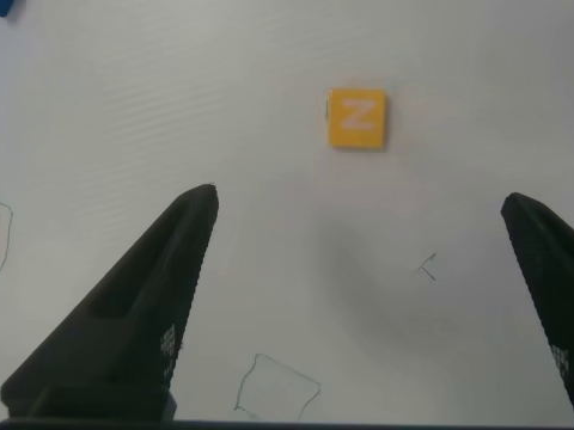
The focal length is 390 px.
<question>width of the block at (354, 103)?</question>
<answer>30 millimeters.</answer>
